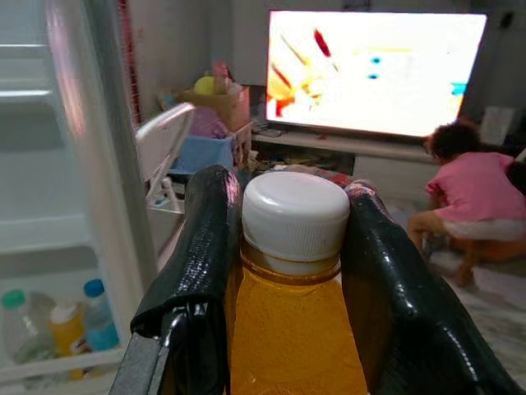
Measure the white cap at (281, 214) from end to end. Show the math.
Physical size ~ 2.6 cm
Edges: (242, 210), (346, 222)
Size in the image = sqrt((346 - 242)**2 + (222 - 210)**2) = 105 px
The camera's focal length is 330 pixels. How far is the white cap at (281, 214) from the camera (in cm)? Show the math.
Distance = focal length * physical size / size in the image = 330 * 2.6 / 105 = 8.2 cm
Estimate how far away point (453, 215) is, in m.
1.107
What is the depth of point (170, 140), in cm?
81.9
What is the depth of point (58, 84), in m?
0.376
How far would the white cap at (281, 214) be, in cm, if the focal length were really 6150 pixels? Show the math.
Distance = focal length * physical size / size in the image = 6150 * 2.6 / 105 = 152.3 cm
